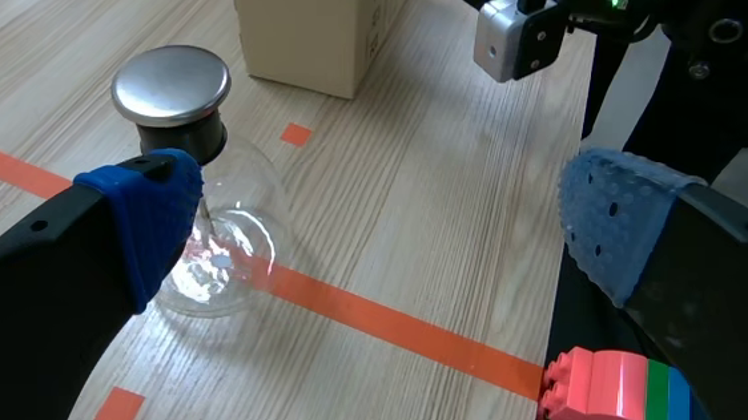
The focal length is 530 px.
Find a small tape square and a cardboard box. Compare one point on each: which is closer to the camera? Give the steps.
Small tape square: at (120, 407), depth ≈ 27.8 cm
Cardboard box: at (316, 21), depth ≈ 37.8 cm
Depths: 27.8 < 37.8
Closer to the camera: small tape square
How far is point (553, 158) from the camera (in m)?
0.390
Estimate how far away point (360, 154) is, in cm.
39.0
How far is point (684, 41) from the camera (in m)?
0.294
